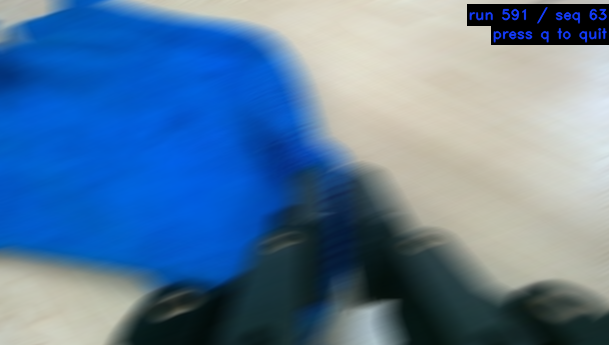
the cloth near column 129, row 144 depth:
14 centimeters
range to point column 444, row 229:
14 centimeters
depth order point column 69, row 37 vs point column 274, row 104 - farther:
Point column 69, row 37
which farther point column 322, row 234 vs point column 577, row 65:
Point column 577, row 65
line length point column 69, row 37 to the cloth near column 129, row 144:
11 centimeters
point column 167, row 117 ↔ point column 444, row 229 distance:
14 centimeters
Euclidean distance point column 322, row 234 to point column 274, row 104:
8 centimeters
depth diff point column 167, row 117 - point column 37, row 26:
-6 centimeters
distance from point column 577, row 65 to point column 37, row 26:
36 centimeters
